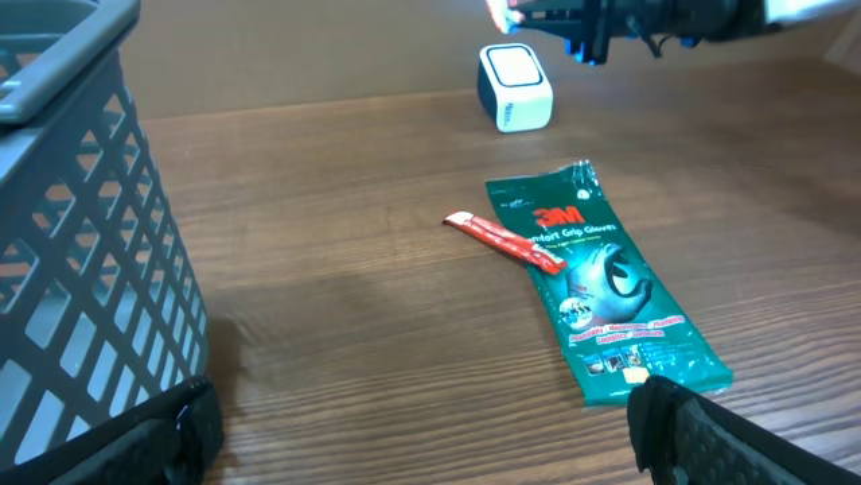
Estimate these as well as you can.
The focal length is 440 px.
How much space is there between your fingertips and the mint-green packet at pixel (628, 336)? About 0.345 m.
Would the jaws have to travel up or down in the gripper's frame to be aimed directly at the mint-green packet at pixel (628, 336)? Down.
